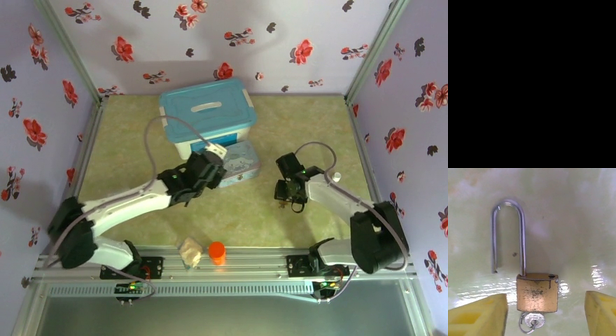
Along the tool axis, the padlock at pixel (537, 292) sits beyond the tool tip by 1.8 cm.
From the fingertips, the distance to the key at pixel (535, 319) comes to 4.5 cm.
In the left-right direction, the padlock at pixel (537, 292) is displaced from the claw by 0.6 cm to the left.
